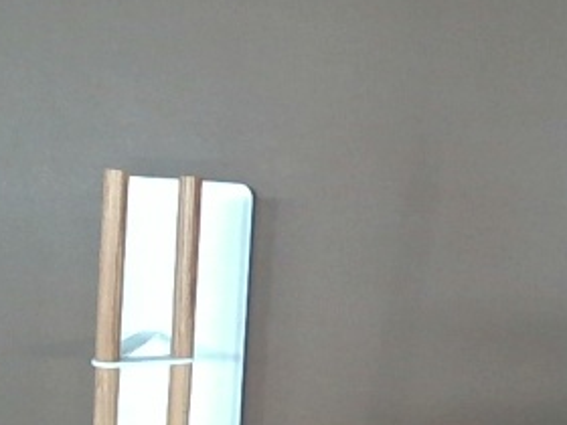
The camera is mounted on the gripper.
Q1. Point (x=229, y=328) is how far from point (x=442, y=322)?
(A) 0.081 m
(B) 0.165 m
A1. (B)

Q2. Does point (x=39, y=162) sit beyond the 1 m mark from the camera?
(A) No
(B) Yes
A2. (A)

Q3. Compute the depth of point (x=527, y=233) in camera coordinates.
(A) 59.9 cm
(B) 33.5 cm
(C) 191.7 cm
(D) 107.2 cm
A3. (A)

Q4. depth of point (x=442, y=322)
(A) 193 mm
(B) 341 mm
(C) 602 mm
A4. (C)

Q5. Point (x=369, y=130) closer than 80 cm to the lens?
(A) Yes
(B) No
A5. (A)

